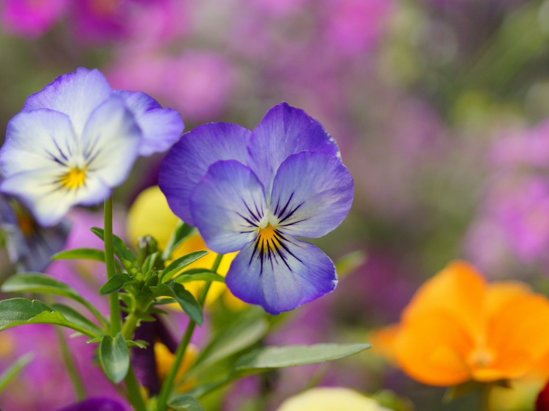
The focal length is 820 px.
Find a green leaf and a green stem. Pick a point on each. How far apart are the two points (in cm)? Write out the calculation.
Green leaf: at (294, 356), depth ≈ 18.3 cm
Green stem: at (111, 269), depth ≈ 17.0 cm
Offset across the image ≈ 4.3 cm
Depth offset = 18.3 − 17.0 = 1.3 cm
Straight-line distance = √(offset across the image² + depth offset²) = √(4.3² + 1.3²) = 4.5 cm
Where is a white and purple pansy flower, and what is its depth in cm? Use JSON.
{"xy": [262, 201], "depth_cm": 17.2}
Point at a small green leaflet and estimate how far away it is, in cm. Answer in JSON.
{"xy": [114, 357], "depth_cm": 16.4}
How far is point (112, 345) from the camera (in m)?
0.167
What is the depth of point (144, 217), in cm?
23.3
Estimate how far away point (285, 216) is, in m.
0.173
